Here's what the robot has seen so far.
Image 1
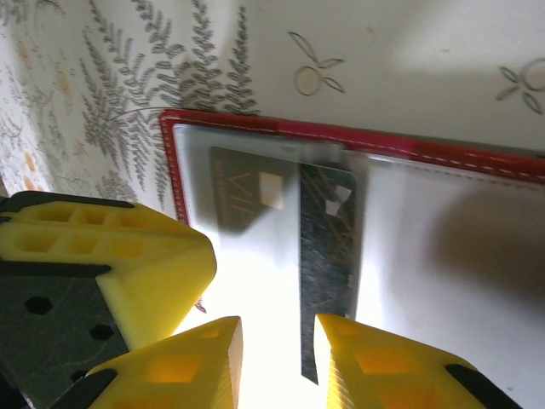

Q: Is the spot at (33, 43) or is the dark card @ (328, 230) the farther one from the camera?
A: spot at (33, 43)
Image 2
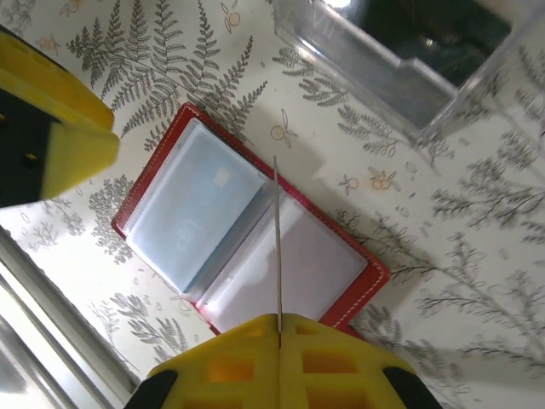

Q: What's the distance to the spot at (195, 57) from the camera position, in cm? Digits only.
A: 20.7
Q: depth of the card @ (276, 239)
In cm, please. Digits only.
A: 18.5
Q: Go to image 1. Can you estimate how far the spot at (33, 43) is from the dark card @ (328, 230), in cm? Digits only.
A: 22.9
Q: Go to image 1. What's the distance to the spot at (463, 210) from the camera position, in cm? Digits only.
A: 7.8
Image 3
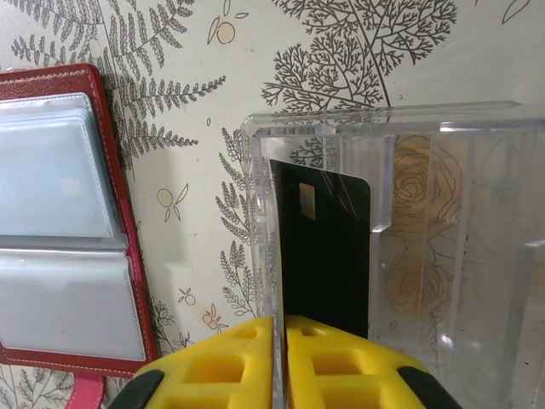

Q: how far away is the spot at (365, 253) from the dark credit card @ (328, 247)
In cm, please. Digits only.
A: 1.2
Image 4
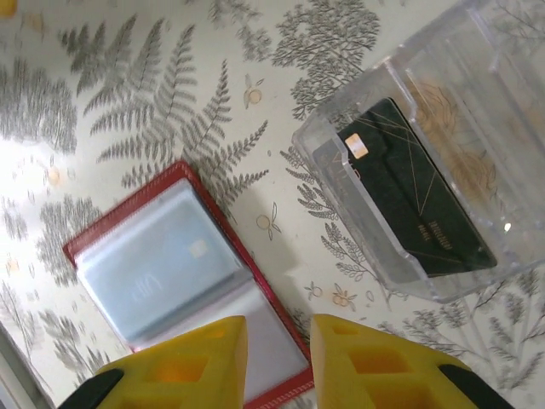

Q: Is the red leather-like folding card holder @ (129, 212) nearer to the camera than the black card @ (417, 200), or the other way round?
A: black card
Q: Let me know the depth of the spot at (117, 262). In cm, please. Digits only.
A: 20.3
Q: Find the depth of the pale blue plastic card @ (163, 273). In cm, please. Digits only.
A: 20.0
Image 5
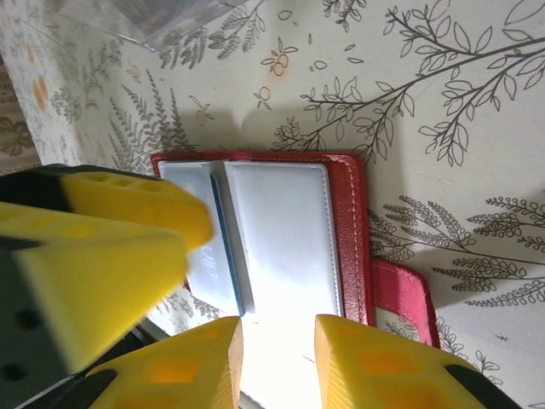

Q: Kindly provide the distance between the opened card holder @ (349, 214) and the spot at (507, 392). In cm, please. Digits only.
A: 7.6
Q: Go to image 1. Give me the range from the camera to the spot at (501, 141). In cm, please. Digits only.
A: 6.8
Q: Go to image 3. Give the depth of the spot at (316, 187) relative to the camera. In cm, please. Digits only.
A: 9.5
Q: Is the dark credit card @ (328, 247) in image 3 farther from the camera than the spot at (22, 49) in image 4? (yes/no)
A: no
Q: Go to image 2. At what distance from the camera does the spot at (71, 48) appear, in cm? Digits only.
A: 23.9
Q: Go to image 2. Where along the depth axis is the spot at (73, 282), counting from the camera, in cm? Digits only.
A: 25.6
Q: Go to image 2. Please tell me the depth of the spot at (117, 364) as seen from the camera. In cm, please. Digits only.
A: 25.0
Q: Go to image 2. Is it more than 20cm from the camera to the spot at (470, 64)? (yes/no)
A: no
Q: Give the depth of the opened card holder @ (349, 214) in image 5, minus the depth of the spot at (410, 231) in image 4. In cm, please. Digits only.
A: -3.3
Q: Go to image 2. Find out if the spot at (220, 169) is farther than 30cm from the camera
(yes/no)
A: no
